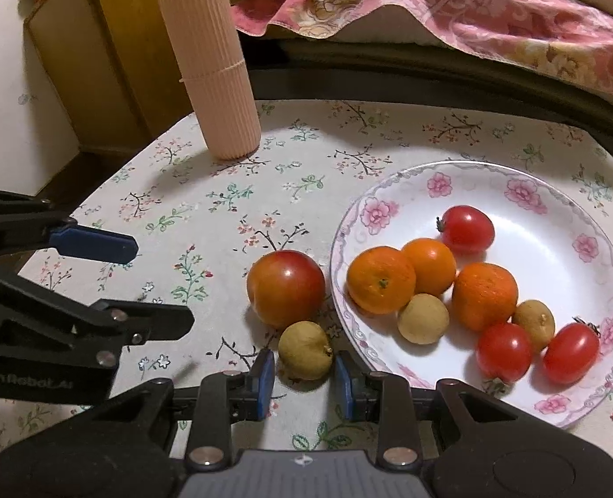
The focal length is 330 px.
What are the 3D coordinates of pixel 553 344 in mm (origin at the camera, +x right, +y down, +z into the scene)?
(121, 43, 123)

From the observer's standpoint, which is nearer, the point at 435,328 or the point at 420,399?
the point at 420,399

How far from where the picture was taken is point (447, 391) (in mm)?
78

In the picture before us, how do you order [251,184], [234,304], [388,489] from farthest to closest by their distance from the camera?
[251,184] → [234,304] → [388,489]

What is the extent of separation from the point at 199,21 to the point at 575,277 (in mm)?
334

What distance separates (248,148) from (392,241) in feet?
0.613

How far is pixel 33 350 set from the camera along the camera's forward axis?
66 millimetres

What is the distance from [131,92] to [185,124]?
1.089 feet

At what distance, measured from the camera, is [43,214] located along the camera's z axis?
0.139 meters

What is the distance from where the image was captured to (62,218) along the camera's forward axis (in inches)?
5.78

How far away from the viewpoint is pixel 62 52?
0.576m

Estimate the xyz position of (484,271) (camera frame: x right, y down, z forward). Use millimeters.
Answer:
(90, 10, 149)

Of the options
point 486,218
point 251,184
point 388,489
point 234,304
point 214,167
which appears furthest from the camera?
point 214,167

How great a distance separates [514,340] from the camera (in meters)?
0.125

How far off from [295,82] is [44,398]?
15.02 inches

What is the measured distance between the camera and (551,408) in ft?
0.344

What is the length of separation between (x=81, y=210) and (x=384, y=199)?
0.323 m

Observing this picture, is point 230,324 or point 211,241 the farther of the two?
point 211,241

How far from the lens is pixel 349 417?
95 millimetres

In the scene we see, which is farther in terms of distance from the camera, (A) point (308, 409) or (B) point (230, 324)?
(B) point (230, 324)

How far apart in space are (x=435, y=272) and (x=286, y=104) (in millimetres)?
303

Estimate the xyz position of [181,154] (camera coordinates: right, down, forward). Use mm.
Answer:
(-143, -112, 353)

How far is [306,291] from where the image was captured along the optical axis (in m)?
0.167
